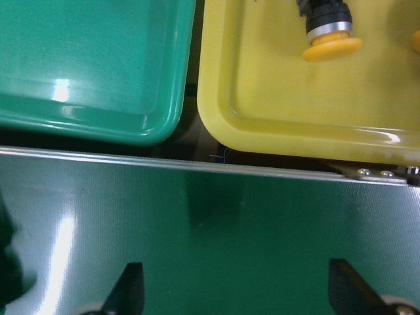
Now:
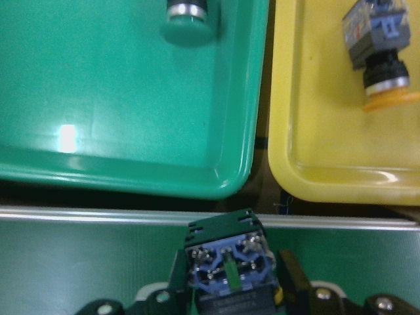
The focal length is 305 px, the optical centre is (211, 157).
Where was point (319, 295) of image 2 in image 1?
on the gripper
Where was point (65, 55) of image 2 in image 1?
out of view
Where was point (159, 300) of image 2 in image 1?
on the gripper
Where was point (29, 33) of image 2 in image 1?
out of view
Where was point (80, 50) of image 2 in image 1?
out of view
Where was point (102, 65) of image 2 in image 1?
out of view
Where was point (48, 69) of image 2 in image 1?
out of view
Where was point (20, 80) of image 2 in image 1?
out of view
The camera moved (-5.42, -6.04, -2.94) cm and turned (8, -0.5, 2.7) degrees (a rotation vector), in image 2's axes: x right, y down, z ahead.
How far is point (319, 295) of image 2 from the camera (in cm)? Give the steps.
Same point in image 1: it moves with the camera, so can't triangulate
Depth by eye ≈ 10.8 cm
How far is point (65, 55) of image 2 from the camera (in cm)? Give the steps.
Same point in image 1: out of view, so can't triangulate
Depth by eye ≈ 26.3 cm
